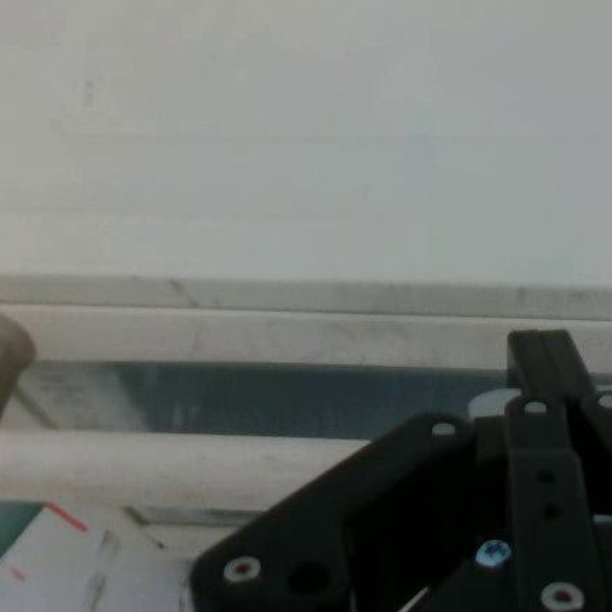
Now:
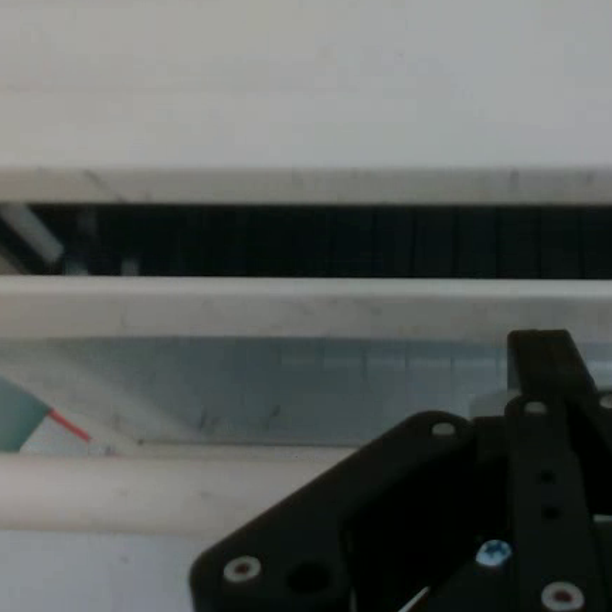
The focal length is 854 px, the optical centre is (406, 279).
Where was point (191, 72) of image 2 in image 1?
[259, 203]
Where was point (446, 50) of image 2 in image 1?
[465, 192]
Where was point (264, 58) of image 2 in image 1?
[318, 193]
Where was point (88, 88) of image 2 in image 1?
[173, 212]
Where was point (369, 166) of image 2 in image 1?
[404, 282]
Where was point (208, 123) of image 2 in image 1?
[273, 244]
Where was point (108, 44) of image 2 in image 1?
[189, 177]
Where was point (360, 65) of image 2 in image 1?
[396, 201]
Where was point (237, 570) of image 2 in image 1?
on the gripper
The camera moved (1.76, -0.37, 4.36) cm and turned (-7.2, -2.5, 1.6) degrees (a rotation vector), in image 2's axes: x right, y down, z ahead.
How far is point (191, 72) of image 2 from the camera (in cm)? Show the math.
In image 1: (259, 203)
Lens distortion: small
With the camera's turn undone = (259, 203) rotated by (7.2, 2.5, -1.6) degrees = (291, 98)
Disparity in x = 291 − 191 = 100 px
Pixels from centre = 291 − 406 = -115 px
Depth = (focal length × move right − pixels from centre × move ahead) / disparity = (854 × 1.76 − (-115) × 4.36) / 100 = (1503.04 − (-501.4)) / 100 = 2004.44 / 100 = 20.0 cm
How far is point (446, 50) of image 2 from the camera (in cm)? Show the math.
In image 1: (465, 192)
Lens distortion: small
With the camera's turn undone = (465, 192) rotated by (7.2, 2.5, -1.6) degrees = (500, 79)
Disparity in x = 500 − 446 = 54 px
Pixels from centre = 500 − 406 = 94 px
Depth = (focal length × move right − pixels from centre × move ahead) / disparity = (854 × 1.76 − 94 × 4.36) / 54 = (1503.04 − 409.84) / 54 = 1093.2 / 54 = 20.2 cm
